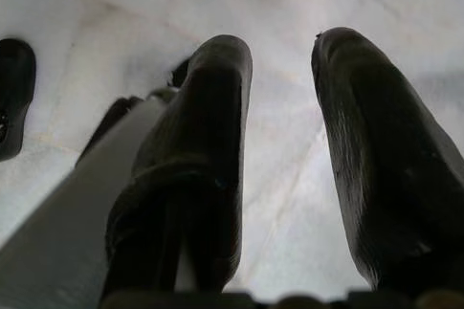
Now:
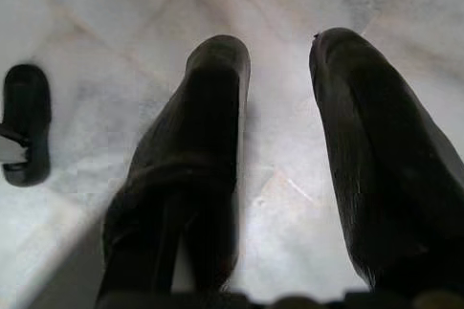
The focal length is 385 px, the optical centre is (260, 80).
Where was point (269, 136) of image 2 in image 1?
hidden
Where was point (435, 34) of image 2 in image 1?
out of view
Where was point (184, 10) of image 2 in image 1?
out of view
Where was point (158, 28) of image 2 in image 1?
out of view
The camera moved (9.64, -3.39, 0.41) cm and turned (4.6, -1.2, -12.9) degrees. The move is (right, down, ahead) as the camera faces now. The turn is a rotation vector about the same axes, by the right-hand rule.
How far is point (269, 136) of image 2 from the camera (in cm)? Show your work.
In image 1: hidden, so can't triangulate
Depth ≈ 65.6 cm
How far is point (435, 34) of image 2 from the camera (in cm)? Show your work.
In image 1: out of view, so can't triangulate
Depth ≈ 67.7 cm
